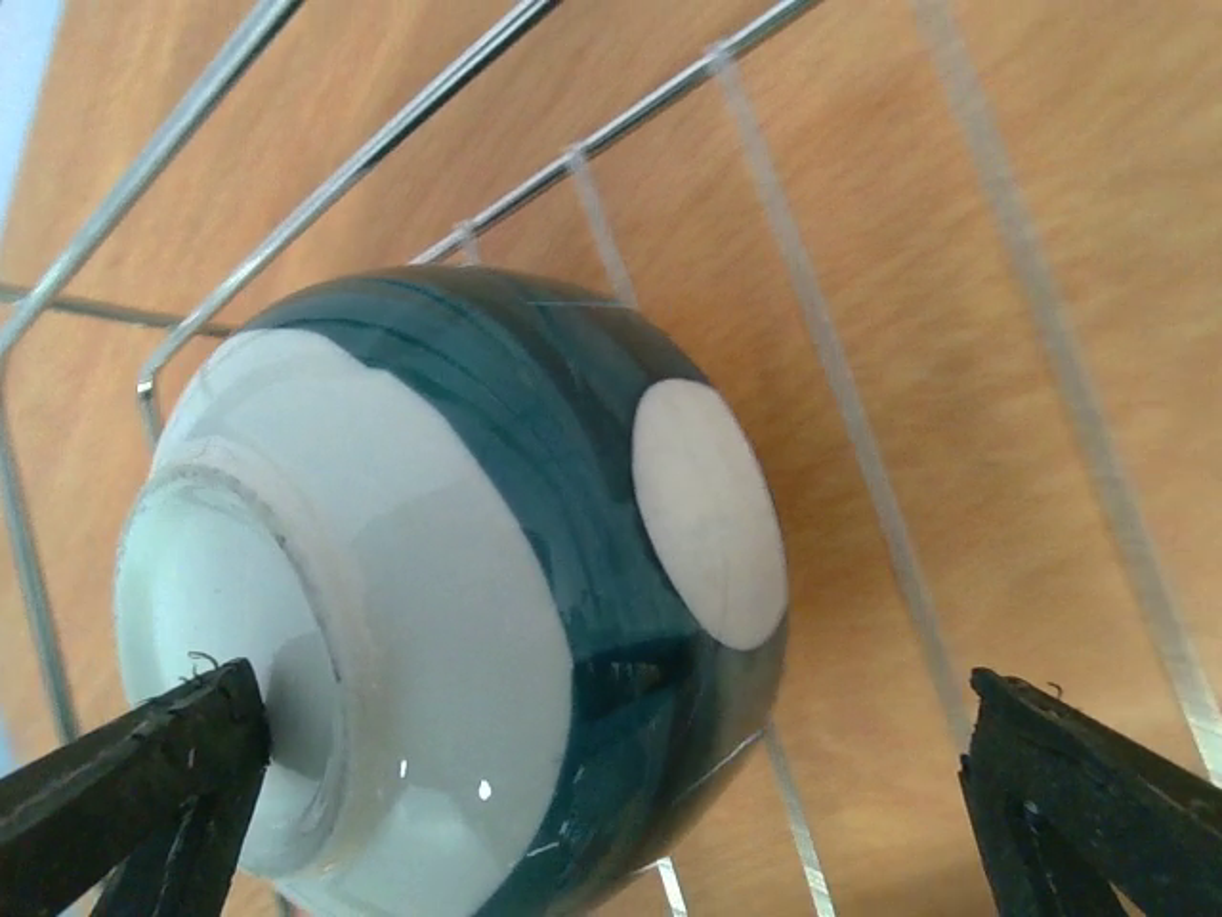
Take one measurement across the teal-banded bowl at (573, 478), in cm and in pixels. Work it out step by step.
Real size ≈ 9.9 cm
Edge pixels: (113, 592), (787, 592)
Size in the image = 787 - 113 = 674 px
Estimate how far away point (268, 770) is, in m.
0.10
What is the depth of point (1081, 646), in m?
0.12
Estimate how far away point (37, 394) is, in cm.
34.1
